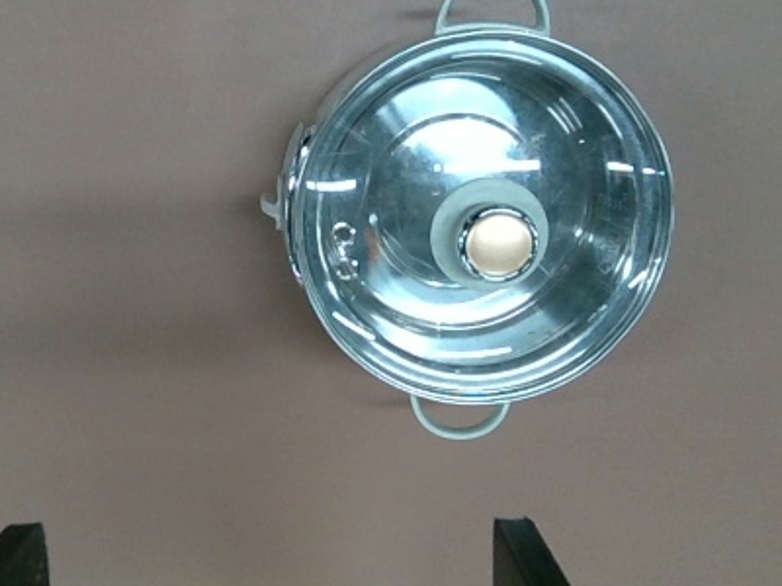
Operator: Can the hand, opened 0.17 m, get around the pot @ (483, 241)?
A. Yes
B. No
Robot: B.
